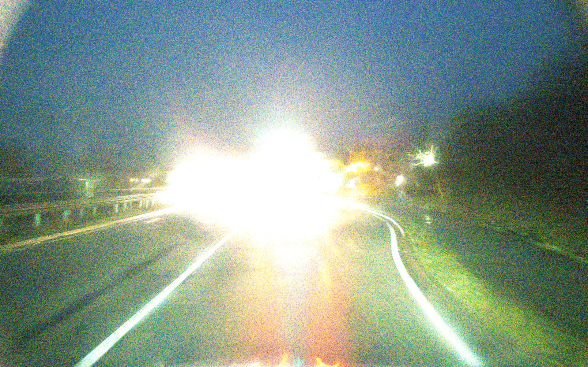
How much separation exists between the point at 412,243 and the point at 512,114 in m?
18.3

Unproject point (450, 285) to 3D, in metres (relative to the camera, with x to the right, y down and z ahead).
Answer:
(2.15, 1.42, 7.00)

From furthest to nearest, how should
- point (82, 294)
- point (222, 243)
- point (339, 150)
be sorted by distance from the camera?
point (339, 150) > point (222, 243) > point (82, 294)

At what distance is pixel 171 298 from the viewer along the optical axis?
6.82 m

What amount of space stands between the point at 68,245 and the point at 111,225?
543 cm

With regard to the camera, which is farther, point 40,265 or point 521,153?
point 521,153

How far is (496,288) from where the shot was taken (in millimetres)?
6852

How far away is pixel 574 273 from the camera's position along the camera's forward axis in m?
8.22

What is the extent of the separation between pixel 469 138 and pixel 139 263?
40.5 metres

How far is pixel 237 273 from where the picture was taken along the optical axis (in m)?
8.58

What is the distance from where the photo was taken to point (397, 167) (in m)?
53.4

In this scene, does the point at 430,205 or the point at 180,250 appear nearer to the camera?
the point at 180,250

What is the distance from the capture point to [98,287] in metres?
7.34

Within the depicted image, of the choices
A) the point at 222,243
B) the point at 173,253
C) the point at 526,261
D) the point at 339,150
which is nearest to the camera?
the point at 526,261

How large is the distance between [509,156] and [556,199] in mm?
8198

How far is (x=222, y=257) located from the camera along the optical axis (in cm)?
1007

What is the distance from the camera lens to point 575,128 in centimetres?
1993

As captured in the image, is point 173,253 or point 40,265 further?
point 173,253

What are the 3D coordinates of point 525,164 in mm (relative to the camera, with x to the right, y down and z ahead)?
(11818, -795, 25819)

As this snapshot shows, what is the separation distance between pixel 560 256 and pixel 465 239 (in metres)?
3.08

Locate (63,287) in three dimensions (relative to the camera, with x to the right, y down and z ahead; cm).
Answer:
(-331, 144, 696)

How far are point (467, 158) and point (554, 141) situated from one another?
1716cm

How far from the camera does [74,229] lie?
1416 centimetres
